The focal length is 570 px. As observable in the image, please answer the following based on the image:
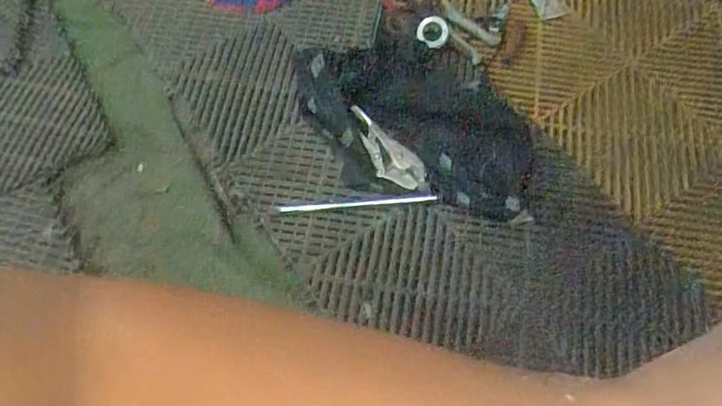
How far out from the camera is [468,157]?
77.5 centimetres

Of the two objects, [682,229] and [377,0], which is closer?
[682,229]

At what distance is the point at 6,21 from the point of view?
0.913 meters

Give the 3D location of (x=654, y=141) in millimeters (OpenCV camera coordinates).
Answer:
(418, -88, 814)

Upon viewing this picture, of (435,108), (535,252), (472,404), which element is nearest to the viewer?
(472,404)

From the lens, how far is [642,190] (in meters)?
0.776

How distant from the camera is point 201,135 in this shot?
0.865m

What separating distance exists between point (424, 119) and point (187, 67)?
362 mm

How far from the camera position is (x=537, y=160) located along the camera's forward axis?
78.2cm

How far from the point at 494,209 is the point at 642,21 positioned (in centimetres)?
43.8

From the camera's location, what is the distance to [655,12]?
91.7cm

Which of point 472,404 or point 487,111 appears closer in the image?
point 472,404

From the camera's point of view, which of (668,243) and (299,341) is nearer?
(299,341)

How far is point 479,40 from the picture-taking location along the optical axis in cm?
86.7

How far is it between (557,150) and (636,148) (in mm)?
116

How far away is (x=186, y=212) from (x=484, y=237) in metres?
0.400

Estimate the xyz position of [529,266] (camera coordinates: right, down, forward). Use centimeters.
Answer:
(21.1, 7.9, 71.9)

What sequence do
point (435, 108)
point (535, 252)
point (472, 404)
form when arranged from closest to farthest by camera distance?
1. point (472, 404)
2. point (535, 252)
3. point (435, 108)

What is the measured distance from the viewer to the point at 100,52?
0.919 metres

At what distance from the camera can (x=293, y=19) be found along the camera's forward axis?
92.2cm

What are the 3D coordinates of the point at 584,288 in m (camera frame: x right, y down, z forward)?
(0.274, 0.105, 0.703)

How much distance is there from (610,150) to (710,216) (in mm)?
151

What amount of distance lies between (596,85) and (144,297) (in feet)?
2.555
